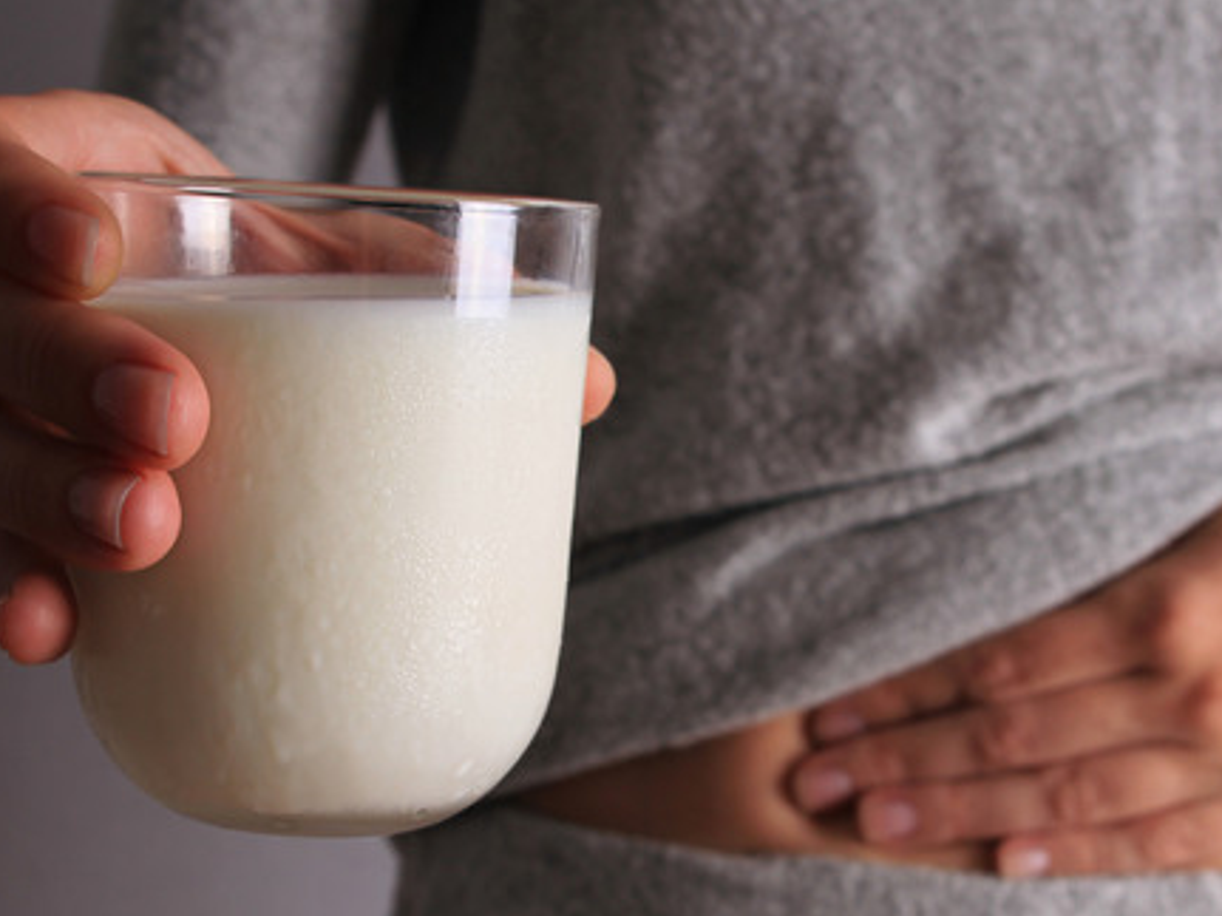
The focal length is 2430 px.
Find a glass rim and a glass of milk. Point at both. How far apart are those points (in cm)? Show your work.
Glass rim: at (333, 194), depth ≈ 36.6 cm
Glass of milk: at (344, 500), depth ≈ 37.5 cm
Offset in the image plane ≈ 4.6 cm
Depth offset = 37.5 − 36.6 = 0.9 cm
Distance = √(offset in the image plane² + depth offset²) = √(4.6² + 0.9²) = 4.7 cm
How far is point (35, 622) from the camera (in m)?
0.395
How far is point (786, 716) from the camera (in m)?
0.557
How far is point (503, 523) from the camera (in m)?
0.392
